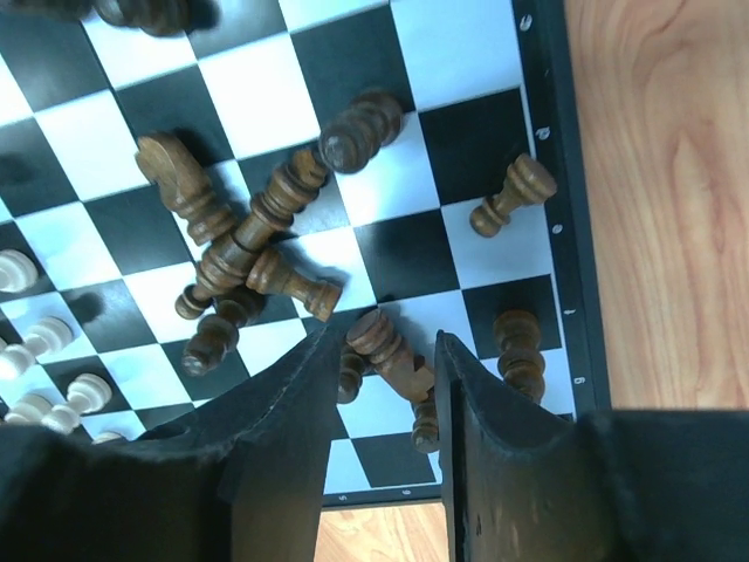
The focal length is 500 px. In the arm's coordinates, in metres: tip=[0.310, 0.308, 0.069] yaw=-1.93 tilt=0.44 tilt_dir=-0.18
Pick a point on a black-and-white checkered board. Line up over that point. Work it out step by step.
Black-and-white checkered board: pixel (42, 90)
Where the gripper would land: (397, 283)
Gap right in the image ≈ -0.119 m
Gap up in the image ≈ 0.066 m
Image right, in the arm's axes = (cos(yaw), sin(yaw)) = (cos(-1.93), sin(-1.93)) = (-0.352, -0.936)
Image up, in the arm's axes = (-sin(yaw), cos(yaw)) = (0.936, -0.352)
Move = gap right × image right + gap up × image up = -0.119 × (-0.352, -0.936) + 0.066 × (0.936, -0.352) = (0.104, 0.088) m
Target = tip + move = (0.310, 0.308) + (0.104, 0.088) = (0.414, 0.396) m
Distance to move = √(0.104² + 0.088²) = 0.136 m
Lined up before the move (within 0.02 m)? 0.136 ≥ 0.02, so no
